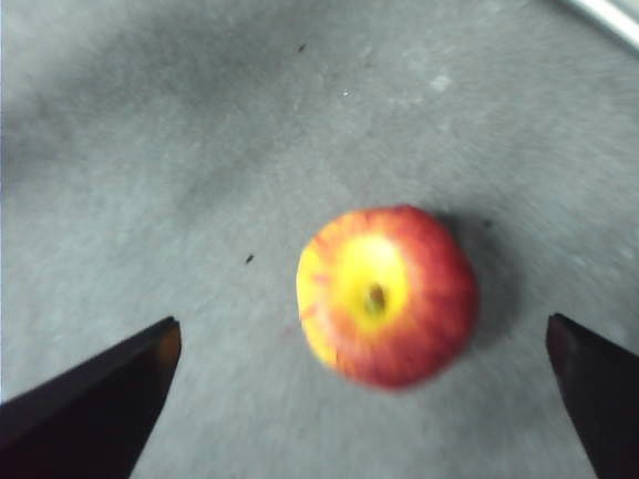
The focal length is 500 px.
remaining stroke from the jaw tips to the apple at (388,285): 5.2 cm
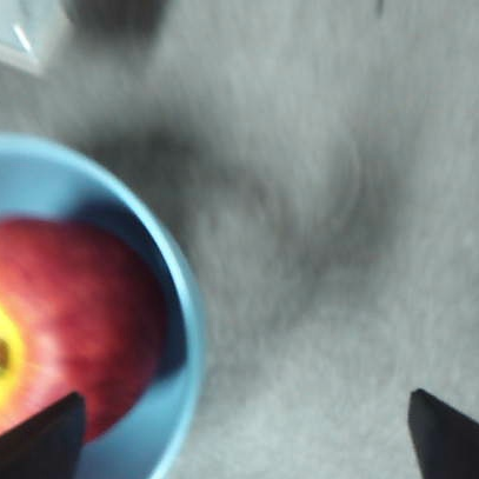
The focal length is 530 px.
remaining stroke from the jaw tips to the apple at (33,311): 1.9 cm
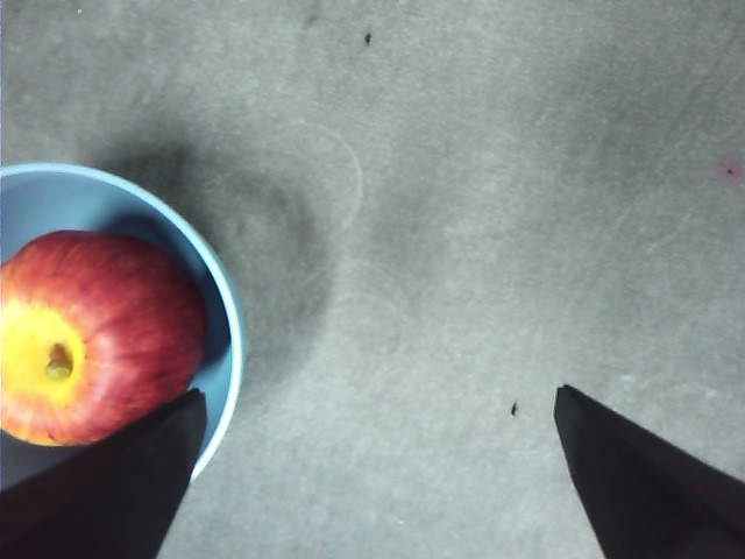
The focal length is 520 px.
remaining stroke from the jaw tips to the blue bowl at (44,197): 7.5 cm
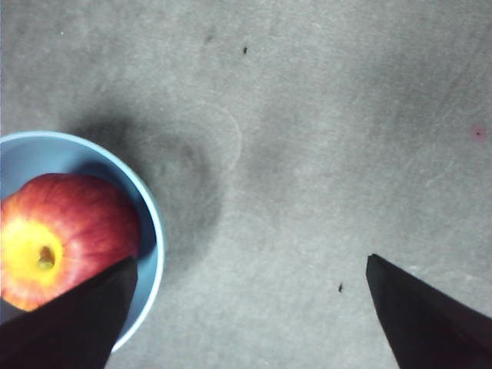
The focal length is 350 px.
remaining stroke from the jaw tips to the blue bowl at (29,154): 7.6 cm
